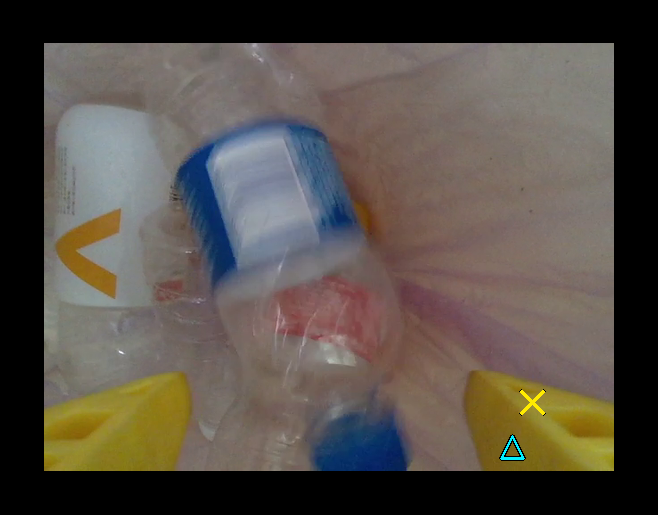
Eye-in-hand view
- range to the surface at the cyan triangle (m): 0.072
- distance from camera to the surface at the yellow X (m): 0.071
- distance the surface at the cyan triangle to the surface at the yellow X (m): 0.010
